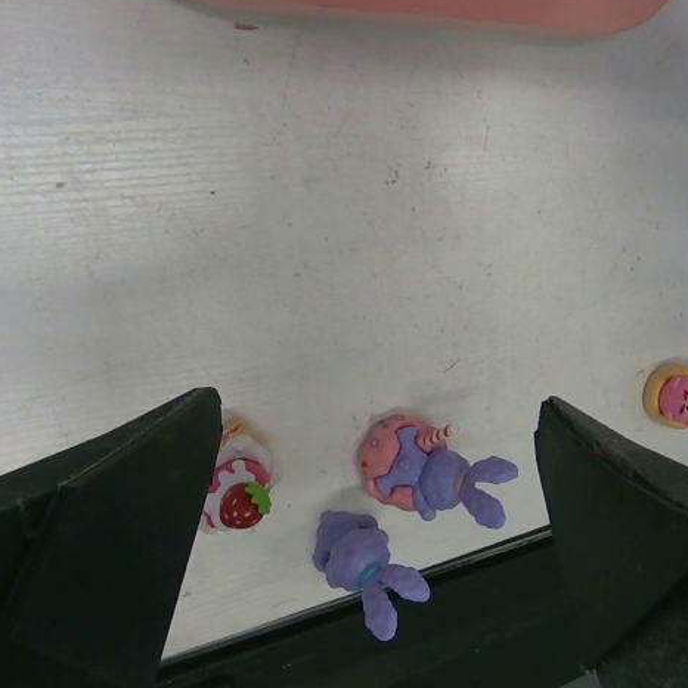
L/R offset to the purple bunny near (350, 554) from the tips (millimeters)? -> Left: 21 mm
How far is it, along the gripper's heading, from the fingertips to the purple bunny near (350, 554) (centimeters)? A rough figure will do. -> 3 cm
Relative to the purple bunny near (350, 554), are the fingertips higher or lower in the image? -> Higher
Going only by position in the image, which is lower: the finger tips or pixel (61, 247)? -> The finger tips
